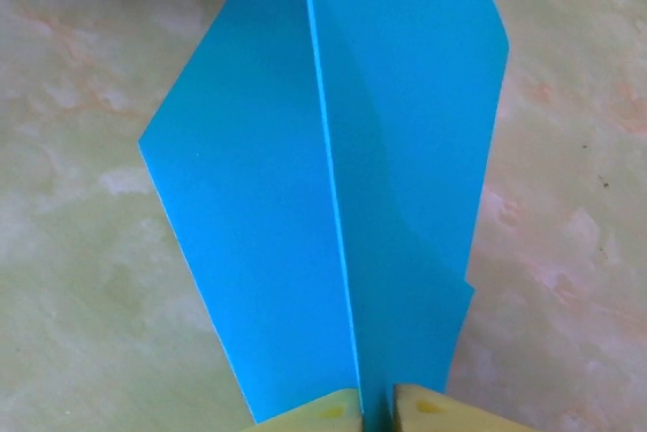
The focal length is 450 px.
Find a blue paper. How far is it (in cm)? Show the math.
Location: (316, 144)
Edges: (159, 192), (471, 237)
Size in pixels = sqrt((471 - 159)**2 + (237 - 192)**2) = 315 px
Physical size ~ 9.1 cm
Depth = focal length * physical size / size in pixels = 450 * 9.1 / 315 = 13.0 cm
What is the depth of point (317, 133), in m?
0.133
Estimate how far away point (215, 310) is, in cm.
11.0
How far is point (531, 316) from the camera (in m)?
0.140
